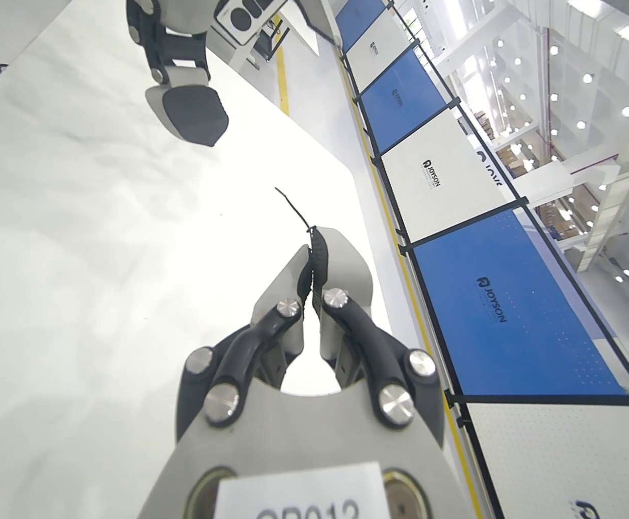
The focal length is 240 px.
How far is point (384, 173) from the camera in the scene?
2744 mm

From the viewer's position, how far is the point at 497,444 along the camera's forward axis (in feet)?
5.543

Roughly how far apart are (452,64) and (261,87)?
4.213 m

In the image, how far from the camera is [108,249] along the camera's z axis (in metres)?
0.192

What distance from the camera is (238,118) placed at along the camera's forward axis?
0.376m

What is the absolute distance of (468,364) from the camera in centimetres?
191.0

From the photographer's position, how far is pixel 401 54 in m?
2.894

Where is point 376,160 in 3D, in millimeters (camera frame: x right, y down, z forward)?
(817, -1285, 2839)

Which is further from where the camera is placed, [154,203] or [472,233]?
[472,233]

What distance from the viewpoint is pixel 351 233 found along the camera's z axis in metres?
0.527

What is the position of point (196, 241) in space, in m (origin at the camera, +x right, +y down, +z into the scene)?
(-0.129, -0.021, 0.253)

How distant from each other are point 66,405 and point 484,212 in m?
2.536

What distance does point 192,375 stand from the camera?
70 millimetres

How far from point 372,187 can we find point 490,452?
245.3 centimetres

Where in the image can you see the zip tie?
[298, 213]

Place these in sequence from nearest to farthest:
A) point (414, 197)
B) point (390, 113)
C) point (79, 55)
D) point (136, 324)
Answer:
point (136, 324) < point (79, 55) < point (414, 197) < point (390, 113)

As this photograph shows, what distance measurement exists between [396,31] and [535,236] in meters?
3.366

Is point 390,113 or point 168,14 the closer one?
point 168,14
